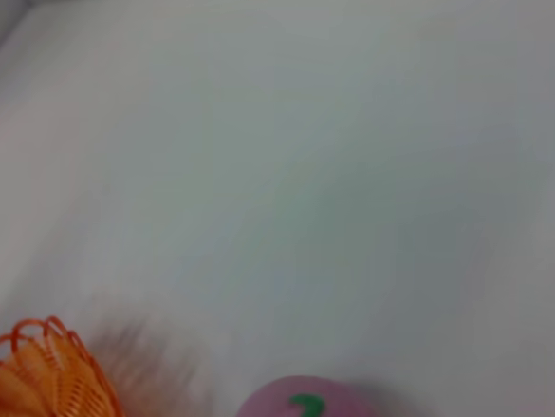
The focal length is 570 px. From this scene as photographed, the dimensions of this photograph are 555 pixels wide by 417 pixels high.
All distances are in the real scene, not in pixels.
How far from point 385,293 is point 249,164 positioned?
0.150 m

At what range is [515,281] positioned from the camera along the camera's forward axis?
0.263 metres

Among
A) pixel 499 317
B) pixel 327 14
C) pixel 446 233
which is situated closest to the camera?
pixel 499 317

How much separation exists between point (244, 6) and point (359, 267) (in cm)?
30.8

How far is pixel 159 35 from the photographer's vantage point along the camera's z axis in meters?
0.575

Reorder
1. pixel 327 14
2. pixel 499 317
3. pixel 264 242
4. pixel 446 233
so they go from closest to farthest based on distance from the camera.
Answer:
1. pixel 499 317
2. pixel 446 233
3. pixel 264 242
4. pixel 327 14

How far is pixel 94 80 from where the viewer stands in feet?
1.958

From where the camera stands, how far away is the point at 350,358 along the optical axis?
0.286 m

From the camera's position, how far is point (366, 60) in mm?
396

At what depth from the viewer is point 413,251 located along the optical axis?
11.78 inches

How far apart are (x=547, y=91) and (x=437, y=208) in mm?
85

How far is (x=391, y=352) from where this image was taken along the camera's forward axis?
27.7 cm

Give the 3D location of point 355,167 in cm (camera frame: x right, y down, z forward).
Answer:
(4.8, -2.5, 35.0)

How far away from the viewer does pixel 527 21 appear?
13.36 inches

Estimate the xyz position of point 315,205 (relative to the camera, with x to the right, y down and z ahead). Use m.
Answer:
(0.023, -0.002, 0.351)

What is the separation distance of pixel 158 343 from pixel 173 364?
20 mm

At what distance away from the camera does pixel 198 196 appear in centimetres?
41.2

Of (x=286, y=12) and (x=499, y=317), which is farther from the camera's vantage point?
(x=286, y=12)

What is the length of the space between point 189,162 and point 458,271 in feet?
0.762

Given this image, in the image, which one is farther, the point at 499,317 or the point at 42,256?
the point at 42,256

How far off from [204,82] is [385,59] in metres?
0.169

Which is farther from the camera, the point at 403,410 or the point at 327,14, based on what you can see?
the point at 327,14

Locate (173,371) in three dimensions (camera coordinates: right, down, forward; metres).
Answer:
(-0.061, 0.096, 0.340)
